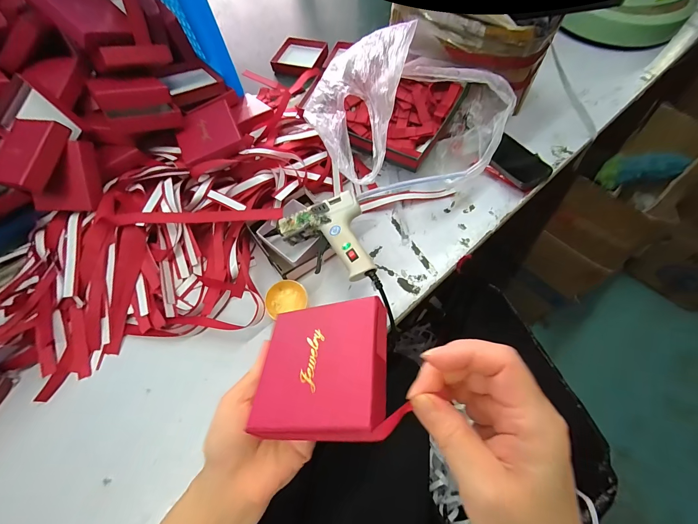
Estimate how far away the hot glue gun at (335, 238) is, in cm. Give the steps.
Edges: (322, 201), (356, 281)
True size ≈ 10.8 cm
Size in pixels = √((356 − 322)² + (281 − 201)²) = 87 px
Focal length ≈ 310 px
Depth = focal length × true size / size in pixels = 310 × 10.8 / 87 = 38.5 cm
